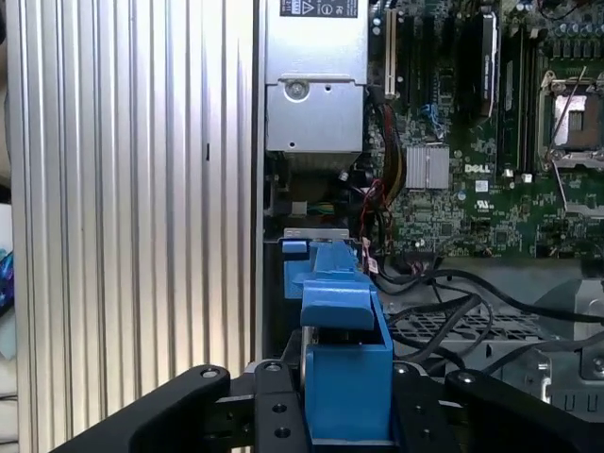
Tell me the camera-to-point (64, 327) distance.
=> 41.4 cm.
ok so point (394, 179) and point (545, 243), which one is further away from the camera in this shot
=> Point (545, 243).
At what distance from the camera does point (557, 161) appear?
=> 38.2 cm.
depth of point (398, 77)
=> 37.8 cm.
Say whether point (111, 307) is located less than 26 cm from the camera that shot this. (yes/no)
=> No.
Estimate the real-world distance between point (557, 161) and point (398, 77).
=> 18.5 cm.
